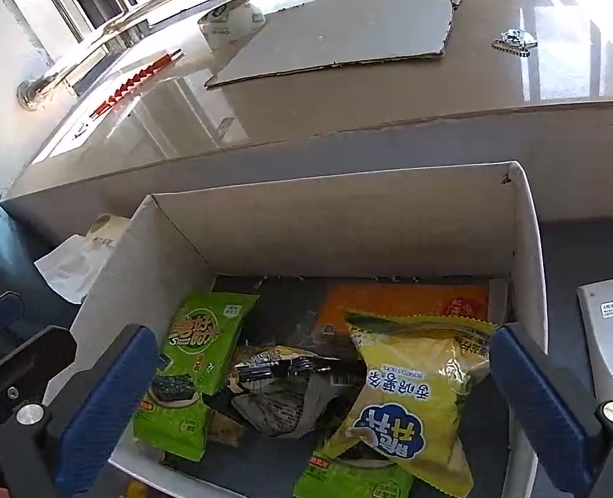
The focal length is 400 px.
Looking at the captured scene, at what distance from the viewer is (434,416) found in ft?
0.61

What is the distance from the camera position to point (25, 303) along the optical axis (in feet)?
1.74

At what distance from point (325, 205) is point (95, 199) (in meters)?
0.32

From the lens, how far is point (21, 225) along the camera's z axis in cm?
54.7

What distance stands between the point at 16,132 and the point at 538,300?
2.650ft

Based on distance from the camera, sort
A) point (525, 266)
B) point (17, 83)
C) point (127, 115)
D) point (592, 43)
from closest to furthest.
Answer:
point (525, 266) < point (592, 43) < point (127, 115) < point (17, 83)

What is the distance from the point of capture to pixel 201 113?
0.40 meters

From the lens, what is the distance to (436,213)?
24.6 centimetres

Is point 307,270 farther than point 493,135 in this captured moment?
Yes

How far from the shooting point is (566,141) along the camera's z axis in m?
0.23

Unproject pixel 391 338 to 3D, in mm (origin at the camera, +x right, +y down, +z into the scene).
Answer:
(48, 52, 226)

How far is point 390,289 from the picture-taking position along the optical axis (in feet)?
1.01

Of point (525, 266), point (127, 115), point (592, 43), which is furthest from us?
point (127, 115)

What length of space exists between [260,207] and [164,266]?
0.12m

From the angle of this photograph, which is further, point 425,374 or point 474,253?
point 474,253

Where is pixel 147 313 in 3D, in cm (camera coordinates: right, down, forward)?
(-13.6, 5.7, 32.4)

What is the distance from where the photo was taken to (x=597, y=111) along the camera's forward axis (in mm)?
206

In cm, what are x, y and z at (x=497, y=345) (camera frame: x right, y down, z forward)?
(5.2, 2.7, 10.0)

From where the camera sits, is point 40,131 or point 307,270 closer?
point 307,270

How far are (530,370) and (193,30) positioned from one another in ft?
2.62

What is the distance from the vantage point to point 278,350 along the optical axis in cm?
25.7

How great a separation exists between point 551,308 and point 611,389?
83 millimetres

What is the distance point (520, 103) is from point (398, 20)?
0.20m
